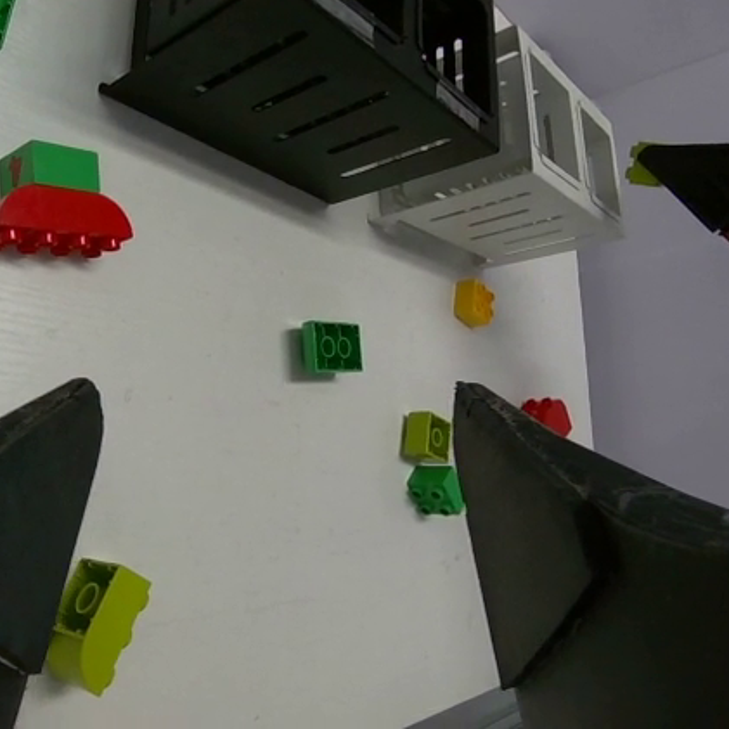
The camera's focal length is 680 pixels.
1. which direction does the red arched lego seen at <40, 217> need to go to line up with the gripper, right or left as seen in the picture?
right
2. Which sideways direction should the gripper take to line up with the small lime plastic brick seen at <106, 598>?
left
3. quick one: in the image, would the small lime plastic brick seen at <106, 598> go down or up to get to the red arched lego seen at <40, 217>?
up
